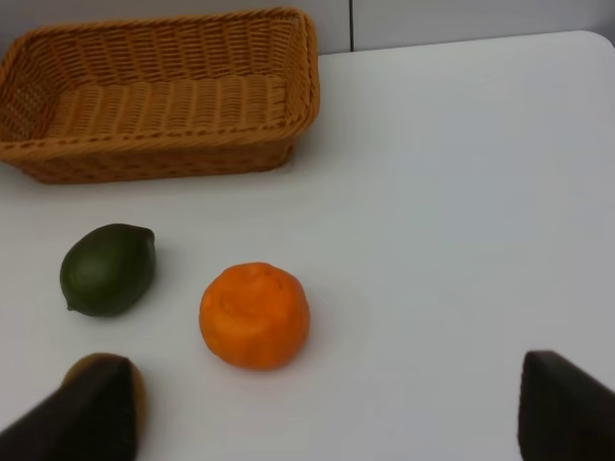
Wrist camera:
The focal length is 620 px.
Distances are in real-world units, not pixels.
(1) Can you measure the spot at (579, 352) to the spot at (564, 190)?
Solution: About 15.9 centimeters.
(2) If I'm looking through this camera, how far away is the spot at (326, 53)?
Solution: Around 69.9 centimeters.
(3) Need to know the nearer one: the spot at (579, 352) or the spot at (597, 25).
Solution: Pretty sure it's the spot at (579, 352).
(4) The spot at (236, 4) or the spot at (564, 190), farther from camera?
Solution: The spot at (236, 4) is the farther one.
